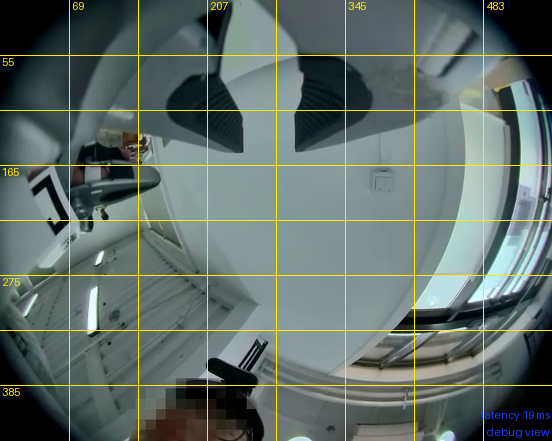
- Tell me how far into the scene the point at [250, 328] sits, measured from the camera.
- 102.1 cm
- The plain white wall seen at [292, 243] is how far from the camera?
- 69.2 cm
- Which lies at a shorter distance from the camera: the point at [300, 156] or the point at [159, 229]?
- The point at [300, 156]
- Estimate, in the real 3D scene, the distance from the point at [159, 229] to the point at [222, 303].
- 262.7 cm
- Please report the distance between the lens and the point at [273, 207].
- 66.7 cm
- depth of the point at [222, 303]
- 133.9 cm
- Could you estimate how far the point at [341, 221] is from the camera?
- 53.4 cm
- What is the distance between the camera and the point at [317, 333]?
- 91.6 cm
